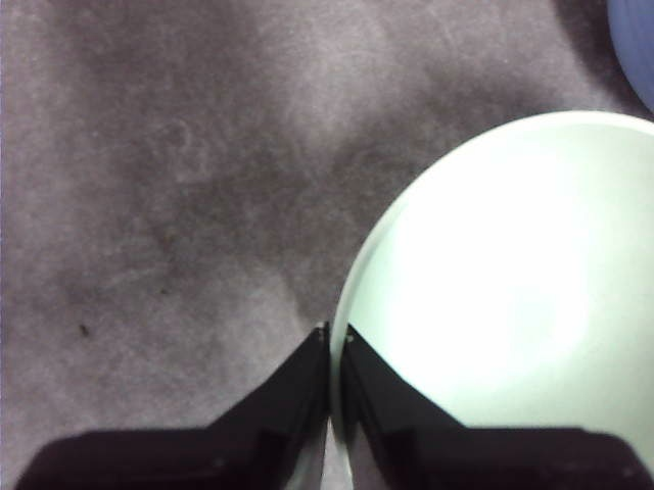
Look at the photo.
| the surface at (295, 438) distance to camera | 80 mm |
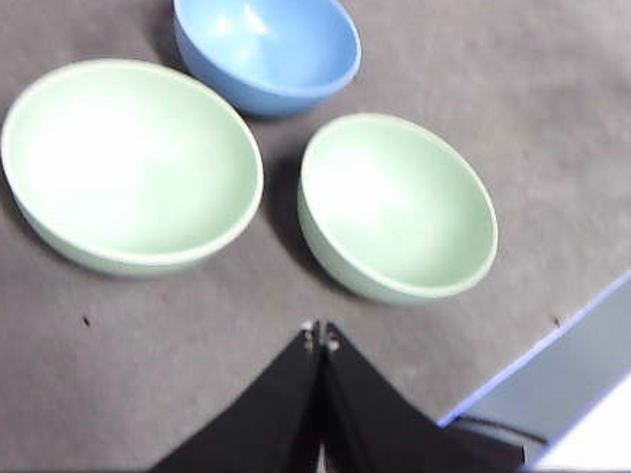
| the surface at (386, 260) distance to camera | 458 mm |
